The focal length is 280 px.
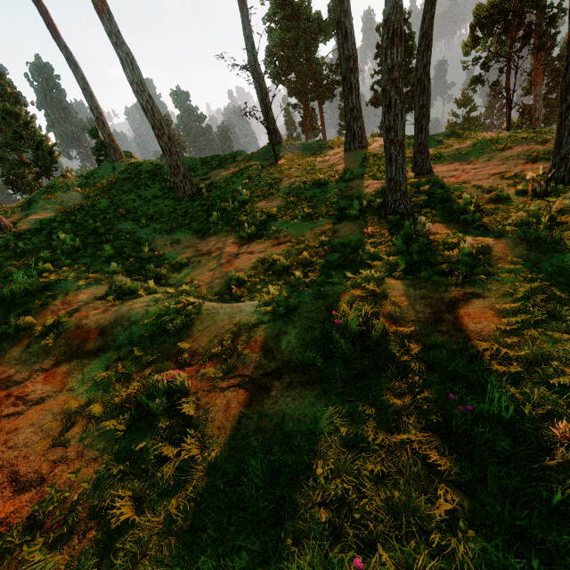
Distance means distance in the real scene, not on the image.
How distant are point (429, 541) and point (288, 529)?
936 millimetres

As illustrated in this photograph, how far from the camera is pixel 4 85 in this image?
132ft

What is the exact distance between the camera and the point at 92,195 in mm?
17344

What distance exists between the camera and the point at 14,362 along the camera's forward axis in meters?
4.73

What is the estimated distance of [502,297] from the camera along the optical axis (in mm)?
3855

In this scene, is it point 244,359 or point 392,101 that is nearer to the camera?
point 244,359

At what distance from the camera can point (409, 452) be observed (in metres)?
2.31

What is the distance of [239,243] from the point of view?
10.6 metres

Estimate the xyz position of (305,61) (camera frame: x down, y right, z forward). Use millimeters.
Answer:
(-39272, 3670, 49969)

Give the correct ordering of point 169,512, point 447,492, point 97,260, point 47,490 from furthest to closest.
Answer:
point 97,260
point 47,490
point 169,512
point 447,492

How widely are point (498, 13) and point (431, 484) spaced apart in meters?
42.7

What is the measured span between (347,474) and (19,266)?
10904mm

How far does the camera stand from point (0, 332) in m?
5.16

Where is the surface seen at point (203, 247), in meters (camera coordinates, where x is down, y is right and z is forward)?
(-1.43, -3.08, 10.79)

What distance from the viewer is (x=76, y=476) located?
278 centimetres

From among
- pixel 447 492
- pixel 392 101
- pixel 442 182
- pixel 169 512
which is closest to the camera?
pixel 447 492

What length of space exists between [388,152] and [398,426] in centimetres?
818

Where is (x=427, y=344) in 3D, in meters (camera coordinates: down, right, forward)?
(0.68, 1.64, 3.28)

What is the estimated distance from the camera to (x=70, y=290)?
6254 millimetres

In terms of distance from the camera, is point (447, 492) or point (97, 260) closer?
point (447, 492)

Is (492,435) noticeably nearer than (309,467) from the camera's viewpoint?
Yes

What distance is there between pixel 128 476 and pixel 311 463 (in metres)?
1.70

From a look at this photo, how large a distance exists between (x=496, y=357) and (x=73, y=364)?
5.69 meters
